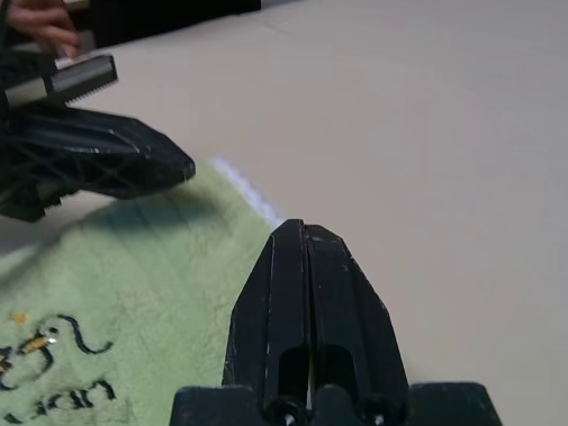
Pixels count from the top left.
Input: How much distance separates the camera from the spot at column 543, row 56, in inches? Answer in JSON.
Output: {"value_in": 17.7}
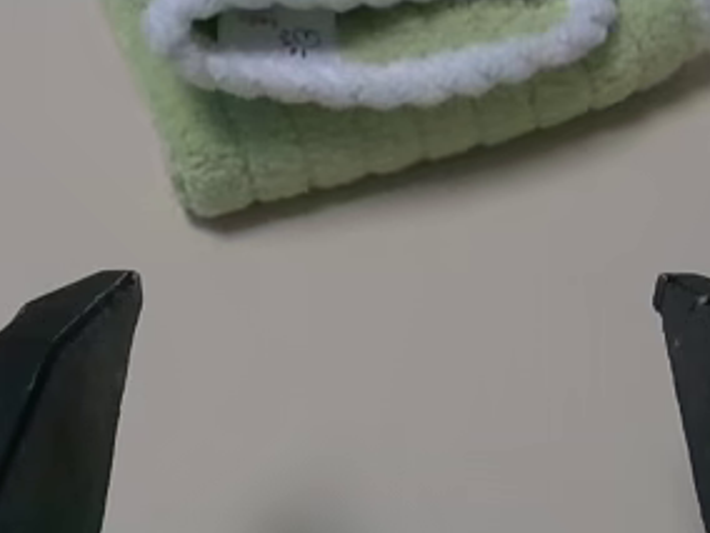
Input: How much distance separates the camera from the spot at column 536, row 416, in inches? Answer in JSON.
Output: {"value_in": 6.7}
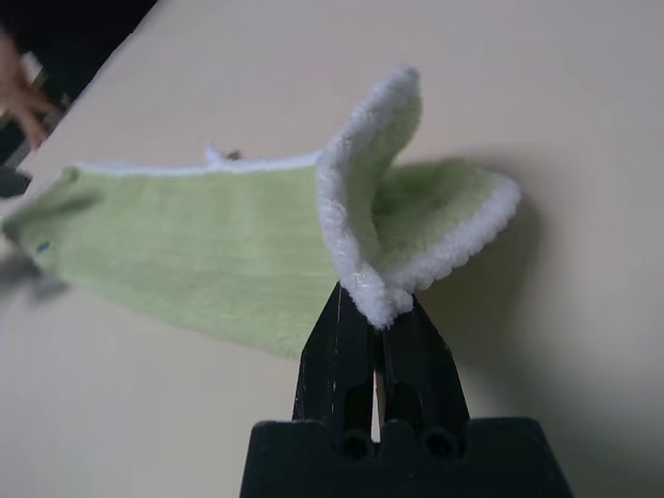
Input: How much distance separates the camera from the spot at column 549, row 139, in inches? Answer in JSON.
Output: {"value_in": 7.8}
